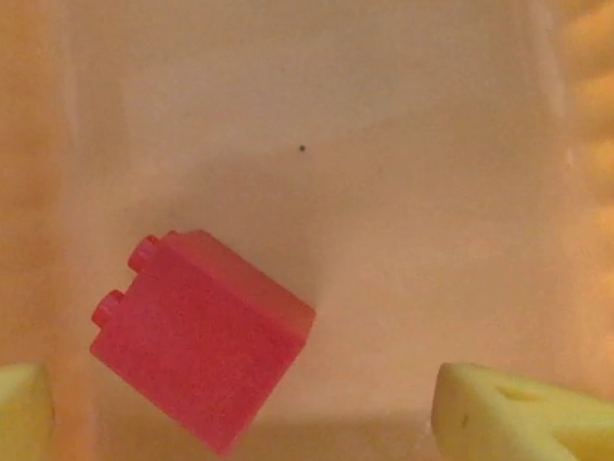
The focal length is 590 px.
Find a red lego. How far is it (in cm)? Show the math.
Pixel: (198, 339)
Edges: (131, 284), (275, 387)
Span in pixels = √((275 − 131)² + (387 − 284)²) = 177 px
Physical span ≈ 3.8 cm
Depth = focal length × physical span ÷ span in pixels = 590 × 3.8 ÷ 177 = 12.7 cm
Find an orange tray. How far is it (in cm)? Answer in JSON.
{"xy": [330, 33], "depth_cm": 15.5}
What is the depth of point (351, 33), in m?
0.154
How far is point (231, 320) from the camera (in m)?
0.125
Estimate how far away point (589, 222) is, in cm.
14.1
